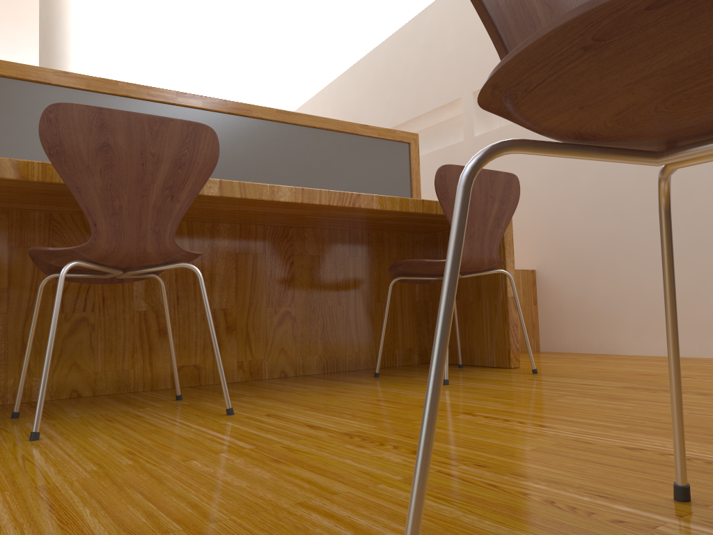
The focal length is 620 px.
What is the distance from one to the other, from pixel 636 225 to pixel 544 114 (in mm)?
2508

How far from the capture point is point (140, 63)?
702cm

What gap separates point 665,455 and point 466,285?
1586 mm

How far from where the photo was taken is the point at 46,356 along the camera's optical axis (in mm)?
1243

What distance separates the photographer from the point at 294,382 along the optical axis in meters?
2.10

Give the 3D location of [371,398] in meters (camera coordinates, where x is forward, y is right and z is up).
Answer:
(1.62, 0.04, -0.35)

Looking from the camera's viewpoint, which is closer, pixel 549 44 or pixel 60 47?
pixel 549 44

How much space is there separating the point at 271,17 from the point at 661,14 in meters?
6.06

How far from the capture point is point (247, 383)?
2.11m

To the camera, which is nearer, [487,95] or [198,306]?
[487,95]

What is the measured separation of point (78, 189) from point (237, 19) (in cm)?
517

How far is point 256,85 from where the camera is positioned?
20.4ft

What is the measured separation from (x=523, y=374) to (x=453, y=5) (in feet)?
8.21

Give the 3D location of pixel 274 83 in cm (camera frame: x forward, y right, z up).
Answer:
(589, -78, 175)

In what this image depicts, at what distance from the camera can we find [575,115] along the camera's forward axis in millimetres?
442

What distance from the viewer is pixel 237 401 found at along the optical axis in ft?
5.45

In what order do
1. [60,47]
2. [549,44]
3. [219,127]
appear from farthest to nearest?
1. [60,47]
2. [219,127]
3. [549,44]

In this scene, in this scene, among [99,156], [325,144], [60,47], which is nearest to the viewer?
[99,156]

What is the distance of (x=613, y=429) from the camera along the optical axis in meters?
1.12

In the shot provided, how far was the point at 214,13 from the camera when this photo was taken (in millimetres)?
5860

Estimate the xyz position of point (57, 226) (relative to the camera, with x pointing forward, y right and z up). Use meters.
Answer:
(1.87, -0.91, 0.13)

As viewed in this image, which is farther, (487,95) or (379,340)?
(379,340)

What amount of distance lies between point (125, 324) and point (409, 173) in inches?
54.3
